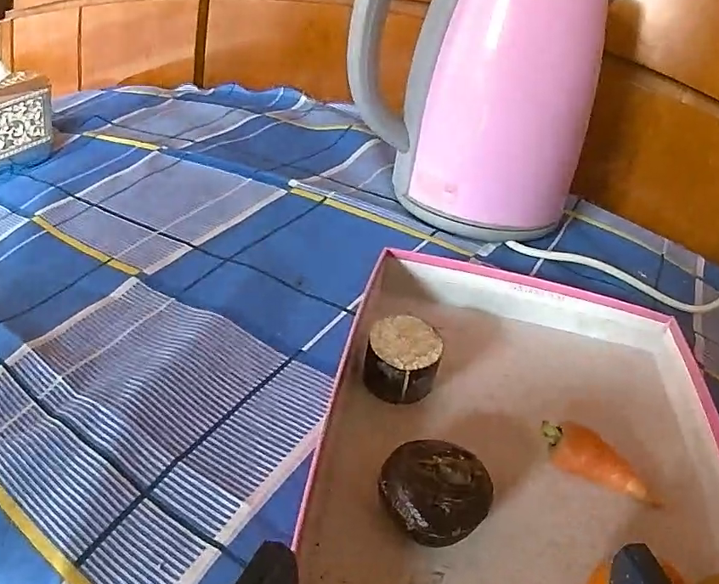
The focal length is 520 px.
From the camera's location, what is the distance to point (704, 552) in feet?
0.58

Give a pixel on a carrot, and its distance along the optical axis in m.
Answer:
[597, 464], 0.203 m

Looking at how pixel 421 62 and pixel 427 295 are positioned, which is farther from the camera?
pixel 421 62

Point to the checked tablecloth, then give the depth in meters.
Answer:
(75, 343), 0.262 meters

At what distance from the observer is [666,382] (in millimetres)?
267

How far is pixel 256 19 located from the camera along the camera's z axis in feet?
2.14

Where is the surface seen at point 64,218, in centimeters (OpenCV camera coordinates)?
(-24.9, -7.4, 38.9)

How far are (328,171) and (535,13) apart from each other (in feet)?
0.77

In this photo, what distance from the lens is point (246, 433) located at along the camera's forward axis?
221 millimetres

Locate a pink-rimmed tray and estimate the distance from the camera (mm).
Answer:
(321, 462), 184 mm

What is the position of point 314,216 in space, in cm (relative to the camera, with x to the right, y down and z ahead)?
(-3.5, -5.8, 39.9)

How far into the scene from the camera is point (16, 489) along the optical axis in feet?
0.60

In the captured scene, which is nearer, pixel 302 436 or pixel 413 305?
pixel 302 436

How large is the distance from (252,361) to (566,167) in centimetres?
27.7

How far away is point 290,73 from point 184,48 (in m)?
0.21

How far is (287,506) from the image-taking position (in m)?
0.19

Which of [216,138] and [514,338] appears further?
[216,138]

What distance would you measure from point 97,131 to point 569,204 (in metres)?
0.55

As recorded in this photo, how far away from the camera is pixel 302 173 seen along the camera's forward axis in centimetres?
46.6

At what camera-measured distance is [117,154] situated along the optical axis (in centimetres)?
50.7
